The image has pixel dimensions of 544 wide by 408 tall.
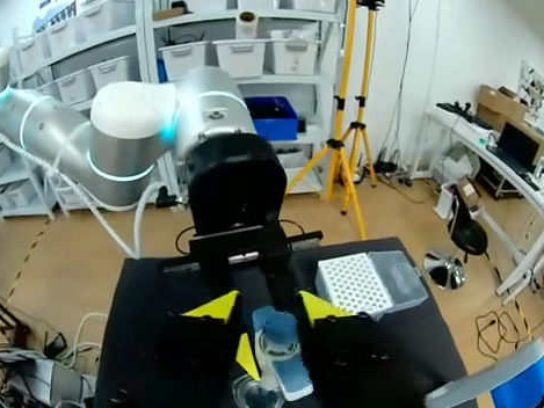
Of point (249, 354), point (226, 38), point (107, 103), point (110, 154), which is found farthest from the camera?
point (226, 38)

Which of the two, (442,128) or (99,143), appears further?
(442,128)

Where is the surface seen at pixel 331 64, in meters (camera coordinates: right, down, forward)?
(0.459, -1.084, 1.641)

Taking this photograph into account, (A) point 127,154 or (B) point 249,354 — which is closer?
(B) point 249,354

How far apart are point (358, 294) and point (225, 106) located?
1.167ft

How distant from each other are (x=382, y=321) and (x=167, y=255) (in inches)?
55.13

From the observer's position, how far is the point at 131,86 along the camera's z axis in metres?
0.235

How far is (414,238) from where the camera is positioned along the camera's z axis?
1660mm

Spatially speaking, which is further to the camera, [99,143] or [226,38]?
[226,38]

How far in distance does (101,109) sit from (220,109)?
0.136 m

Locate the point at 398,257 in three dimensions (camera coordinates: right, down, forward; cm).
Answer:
(28.0, 11.9, 48.2)

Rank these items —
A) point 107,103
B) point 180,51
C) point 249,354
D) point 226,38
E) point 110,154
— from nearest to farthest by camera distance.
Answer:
point 249,354 < point 107,103 < point 110,154 < point 180,51 < point 226,38

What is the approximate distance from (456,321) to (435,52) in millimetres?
2377

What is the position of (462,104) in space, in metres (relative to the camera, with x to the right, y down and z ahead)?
(2.225, -1.162, 2.044)

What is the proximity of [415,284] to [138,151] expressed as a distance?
1.724 ft

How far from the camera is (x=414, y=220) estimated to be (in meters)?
1.810

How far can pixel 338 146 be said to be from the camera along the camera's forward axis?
1.501 m

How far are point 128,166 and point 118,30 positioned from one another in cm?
143.4

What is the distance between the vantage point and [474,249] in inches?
40.73

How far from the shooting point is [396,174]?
233.4 cm

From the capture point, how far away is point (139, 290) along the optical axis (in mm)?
442

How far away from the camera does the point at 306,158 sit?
2031 millimetres

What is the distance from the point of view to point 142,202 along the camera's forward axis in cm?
26.6
